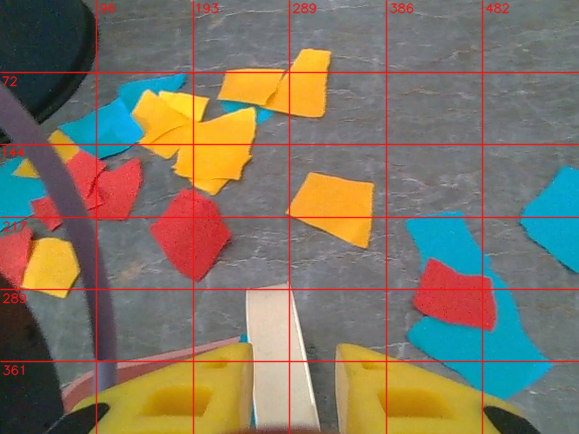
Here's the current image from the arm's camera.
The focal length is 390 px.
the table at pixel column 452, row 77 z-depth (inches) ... 12.8
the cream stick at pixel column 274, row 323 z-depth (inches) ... 6.6
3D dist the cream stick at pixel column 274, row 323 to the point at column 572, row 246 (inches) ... 8.4
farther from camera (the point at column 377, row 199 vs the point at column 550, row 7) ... point at column 550, row 7
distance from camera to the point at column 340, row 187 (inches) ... 11.6
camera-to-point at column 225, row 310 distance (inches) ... 10.5
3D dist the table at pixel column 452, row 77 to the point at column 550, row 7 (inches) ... 4.8
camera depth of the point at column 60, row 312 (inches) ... 11.1
